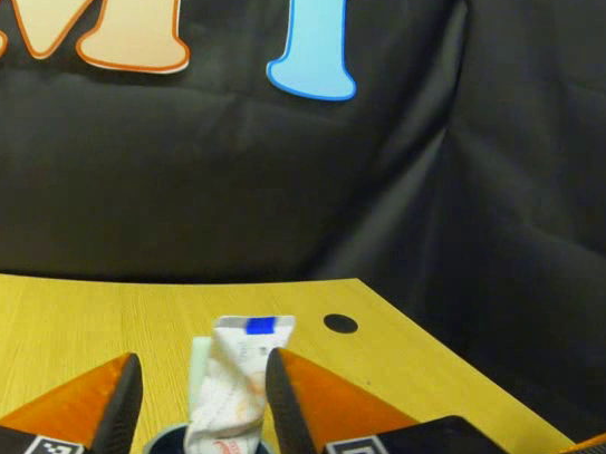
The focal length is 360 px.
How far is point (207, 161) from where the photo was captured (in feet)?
1.555

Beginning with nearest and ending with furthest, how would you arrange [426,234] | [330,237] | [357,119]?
[357,119], [330,237], [426,234]

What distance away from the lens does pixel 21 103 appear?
0.301m

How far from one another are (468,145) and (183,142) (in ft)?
1.861

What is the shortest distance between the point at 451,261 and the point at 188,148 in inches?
23.24

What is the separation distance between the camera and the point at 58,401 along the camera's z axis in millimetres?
82

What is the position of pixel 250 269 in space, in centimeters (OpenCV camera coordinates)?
(-8.8, 8.3, 60.7)

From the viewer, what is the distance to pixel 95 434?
7.0 cm

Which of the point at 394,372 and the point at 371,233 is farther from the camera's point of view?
the point at 371,233

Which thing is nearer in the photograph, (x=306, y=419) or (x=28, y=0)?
(x=306, y=419)

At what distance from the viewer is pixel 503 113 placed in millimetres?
610

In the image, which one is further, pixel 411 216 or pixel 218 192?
pixel 411 216

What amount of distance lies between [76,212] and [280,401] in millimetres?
418

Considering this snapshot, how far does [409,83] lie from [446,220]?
327mm

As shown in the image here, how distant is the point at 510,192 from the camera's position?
0.622 m

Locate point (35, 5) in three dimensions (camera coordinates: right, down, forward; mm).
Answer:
(-293, -301, 251)

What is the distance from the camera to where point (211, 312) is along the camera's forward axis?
1.551ft

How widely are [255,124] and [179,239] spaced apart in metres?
0.223

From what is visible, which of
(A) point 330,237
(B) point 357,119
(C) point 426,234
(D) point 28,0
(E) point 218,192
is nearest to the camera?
(D) point 28,0

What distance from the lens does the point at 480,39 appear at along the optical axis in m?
0.605

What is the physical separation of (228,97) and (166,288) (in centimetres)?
33.0

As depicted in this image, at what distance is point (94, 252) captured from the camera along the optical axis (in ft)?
1.453

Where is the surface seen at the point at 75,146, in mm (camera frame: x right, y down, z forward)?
(-278, -113, 366)
